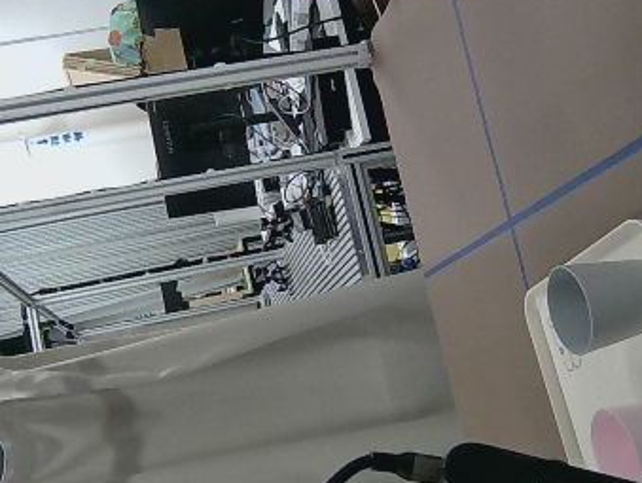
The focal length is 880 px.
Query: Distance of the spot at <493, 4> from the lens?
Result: About 97.1 cm
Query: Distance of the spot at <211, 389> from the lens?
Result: About 191.0 cm
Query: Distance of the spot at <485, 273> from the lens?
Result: About 115.0 cm
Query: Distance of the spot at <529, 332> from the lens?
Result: About 104.4 cm
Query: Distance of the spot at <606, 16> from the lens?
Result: About 75.2 cm
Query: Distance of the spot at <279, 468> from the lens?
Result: About 190.4 cm
